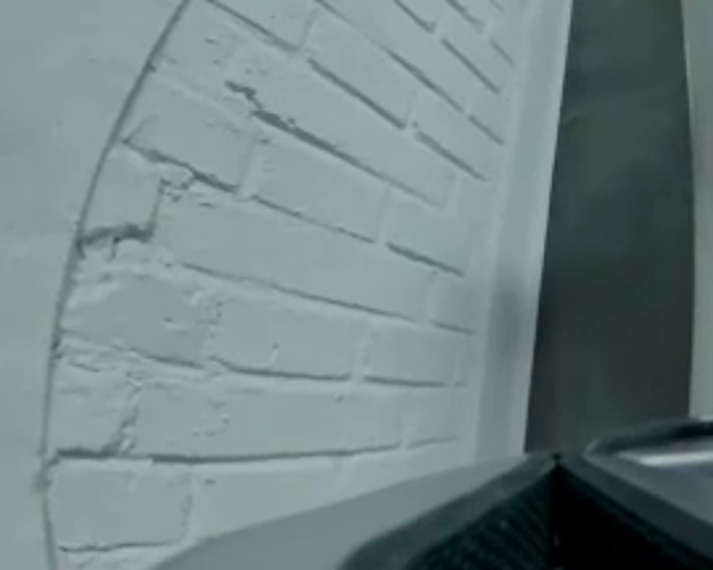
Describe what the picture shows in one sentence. A pale painted brick surface with a curved left edge fills much of the view, with a smooth light border and a dark vertical area to its right and part of a grey and black device along the bottom.
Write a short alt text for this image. Tilted view of a pale painted brick wall beside a dark vertical strip, with dark and grey equipment at the bottom.
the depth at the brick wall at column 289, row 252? 32.9 centimetres.
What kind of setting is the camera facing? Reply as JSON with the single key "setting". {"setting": "a pale painted brick wall with a curved edge, next to a dark vertical panel or opening"}
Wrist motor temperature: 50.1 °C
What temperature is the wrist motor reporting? The wrist motor is reporting 50.1 °C.
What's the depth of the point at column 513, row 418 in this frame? I'd estimate 45.3 centimetres.
